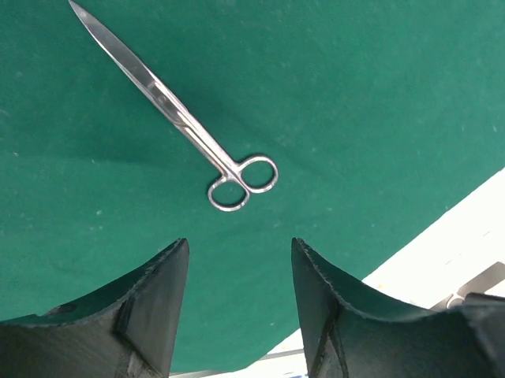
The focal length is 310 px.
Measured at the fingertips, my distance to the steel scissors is 94 mm.
